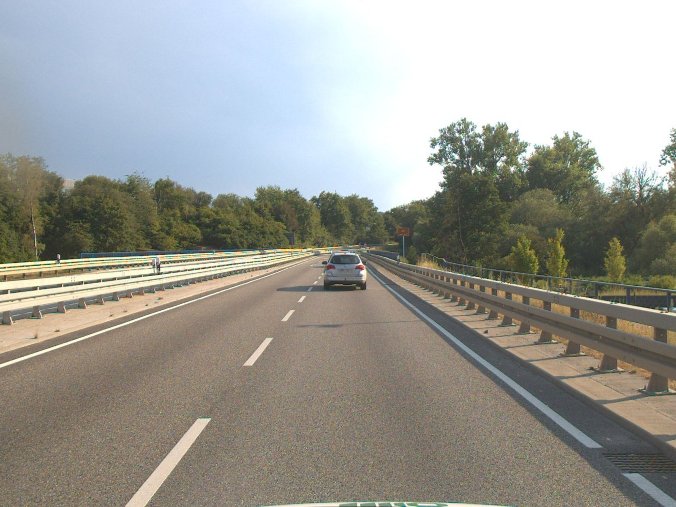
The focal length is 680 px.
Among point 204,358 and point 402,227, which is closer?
point 204,358

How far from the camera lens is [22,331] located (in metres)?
13.6

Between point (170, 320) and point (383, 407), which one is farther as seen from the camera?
point (170, 320)

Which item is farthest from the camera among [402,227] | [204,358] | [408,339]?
[402,227]

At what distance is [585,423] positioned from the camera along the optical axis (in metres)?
6.53

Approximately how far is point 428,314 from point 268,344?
7.03 meters

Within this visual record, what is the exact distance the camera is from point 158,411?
23.1 ft

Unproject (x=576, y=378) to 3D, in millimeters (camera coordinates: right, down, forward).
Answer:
(2988, 1492, 8462)

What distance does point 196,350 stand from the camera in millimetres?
11576

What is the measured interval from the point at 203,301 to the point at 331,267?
20.3 feet

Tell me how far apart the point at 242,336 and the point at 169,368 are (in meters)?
3.61

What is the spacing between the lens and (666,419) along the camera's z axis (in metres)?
6.31

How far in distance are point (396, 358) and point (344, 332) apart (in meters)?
3.60

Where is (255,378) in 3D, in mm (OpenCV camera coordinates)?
(-1073, 1553, 8950)

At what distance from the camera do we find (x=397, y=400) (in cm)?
754

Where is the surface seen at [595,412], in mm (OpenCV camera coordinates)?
(2611, 1540, 6861)

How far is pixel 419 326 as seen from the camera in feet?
49.6

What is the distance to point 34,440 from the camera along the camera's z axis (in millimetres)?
6002

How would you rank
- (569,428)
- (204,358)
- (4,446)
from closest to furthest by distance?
(4,446)
(569,428)
(204,358)

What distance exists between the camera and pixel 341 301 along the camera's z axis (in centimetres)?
2305

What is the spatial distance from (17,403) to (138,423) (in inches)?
70.1

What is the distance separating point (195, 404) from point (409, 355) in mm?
4430

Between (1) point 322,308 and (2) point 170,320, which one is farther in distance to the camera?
(1) point 322,308
